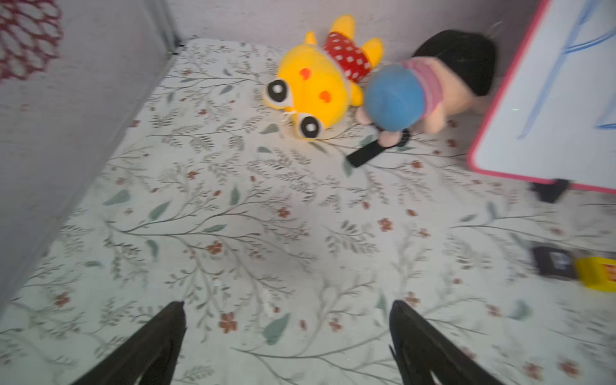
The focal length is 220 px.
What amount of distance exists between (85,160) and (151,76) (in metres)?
0.195

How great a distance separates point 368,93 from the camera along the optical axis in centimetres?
29.4

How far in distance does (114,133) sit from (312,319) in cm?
41.4

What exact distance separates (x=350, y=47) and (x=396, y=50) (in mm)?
160

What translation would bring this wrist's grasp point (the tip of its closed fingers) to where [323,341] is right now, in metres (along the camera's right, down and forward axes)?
(0.027, 0.091, 0.121)

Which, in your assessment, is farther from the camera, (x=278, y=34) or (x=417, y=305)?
(x=278, y=34)

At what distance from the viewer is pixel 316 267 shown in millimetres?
249

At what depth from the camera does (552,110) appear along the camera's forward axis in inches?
9.35

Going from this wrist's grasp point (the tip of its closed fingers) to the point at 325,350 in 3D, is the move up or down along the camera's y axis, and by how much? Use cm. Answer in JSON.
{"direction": "down", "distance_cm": 9.7}

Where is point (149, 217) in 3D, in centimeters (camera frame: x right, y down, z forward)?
(-18.5, 3.1, 27.0)

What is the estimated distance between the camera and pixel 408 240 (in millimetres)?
266

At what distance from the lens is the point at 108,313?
22.2 cm

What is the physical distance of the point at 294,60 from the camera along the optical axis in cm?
28.0

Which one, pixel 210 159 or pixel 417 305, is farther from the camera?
pixel 210 159

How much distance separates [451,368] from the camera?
0.065 metres

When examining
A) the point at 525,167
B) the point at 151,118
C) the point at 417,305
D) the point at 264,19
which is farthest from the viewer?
the point at 264,19

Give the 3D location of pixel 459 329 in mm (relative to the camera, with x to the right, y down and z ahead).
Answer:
(169, 135, 224)

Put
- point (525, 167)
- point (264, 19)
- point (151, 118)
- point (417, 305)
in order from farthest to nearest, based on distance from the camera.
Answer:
point (264, 19) > point (151, 118) > point (525, 167) > point (417, 305)

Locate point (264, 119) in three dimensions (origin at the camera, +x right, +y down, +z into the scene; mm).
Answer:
(-53, -107, 347)

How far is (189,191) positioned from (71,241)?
0.465ft

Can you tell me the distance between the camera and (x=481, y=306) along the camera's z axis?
23.4 cm

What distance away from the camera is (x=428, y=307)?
232 mm

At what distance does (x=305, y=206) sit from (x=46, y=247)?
12.30 inches

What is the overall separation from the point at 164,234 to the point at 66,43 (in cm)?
28.3

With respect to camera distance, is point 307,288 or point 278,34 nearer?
point 307,288

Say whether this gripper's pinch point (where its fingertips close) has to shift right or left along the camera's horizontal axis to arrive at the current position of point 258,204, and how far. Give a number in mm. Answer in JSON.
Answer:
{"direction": "left", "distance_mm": 52}

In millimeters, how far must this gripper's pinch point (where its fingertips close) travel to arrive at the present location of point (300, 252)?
161
